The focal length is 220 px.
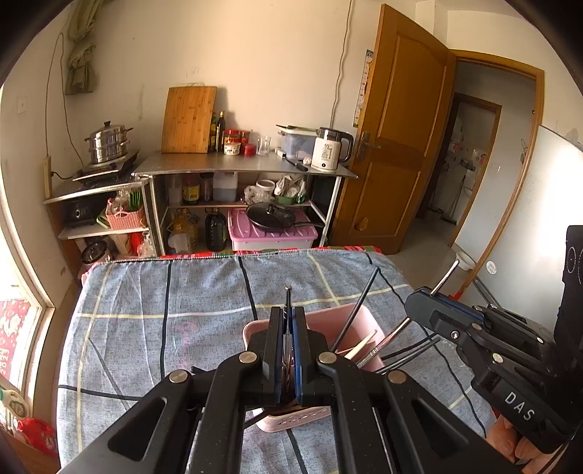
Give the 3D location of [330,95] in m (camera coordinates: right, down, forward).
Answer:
(0.288, -1.114, 1.252)

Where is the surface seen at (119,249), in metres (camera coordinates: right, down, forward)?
(-1.165, -0.042, 1.217)

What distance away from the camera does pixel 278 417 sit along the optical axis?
0.559ft

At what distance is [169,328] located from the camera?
32.6 centimetres

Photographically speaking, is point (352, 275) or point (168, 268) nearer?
point (168, 268)

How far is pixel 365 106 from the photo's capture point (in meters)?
1.037

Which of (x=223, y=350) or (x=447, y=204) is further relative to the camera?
(x=447, y=204)

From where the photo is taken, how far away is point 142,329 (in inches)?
12.23

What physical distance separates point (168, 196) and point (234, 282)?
3.608 feet

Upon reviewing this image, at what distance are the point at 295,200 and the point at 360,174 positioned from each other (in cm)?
47.7

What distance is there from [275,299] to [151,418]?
0.383 metres

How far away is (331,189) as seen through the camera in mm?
1292

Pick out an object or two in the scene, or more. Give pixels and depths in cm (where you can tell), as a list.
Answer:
- pink plastic utensil holder (328, 321): 25.2 cm
- soft blue-grey cloth (182, 292): 39.3 cm
- slim metal utensil handle (288, 295)

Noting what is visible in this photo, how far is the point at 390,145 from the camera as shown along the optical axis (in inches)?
48.48

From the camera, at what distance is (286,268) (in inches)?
19.27

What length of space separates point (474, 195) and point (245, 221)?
8.512 feet

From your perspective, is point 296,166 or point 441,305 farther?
point 296,166

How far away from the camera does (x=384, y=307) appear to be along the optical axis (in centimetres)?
44.3
